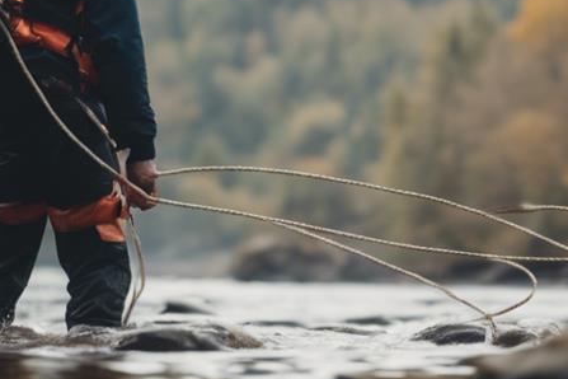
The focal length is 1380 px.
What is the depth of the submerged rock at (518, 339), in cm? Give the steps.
Endpoints: (492, 343), (536, 333)
Real size ≈ 24.0 cm
Apparent size = √((536 - 492)² + (343 - 333)²) = 45 px
Distance = focal length × real size / apparent size = 1380 × 24.0 / 45 = 736.0 cm
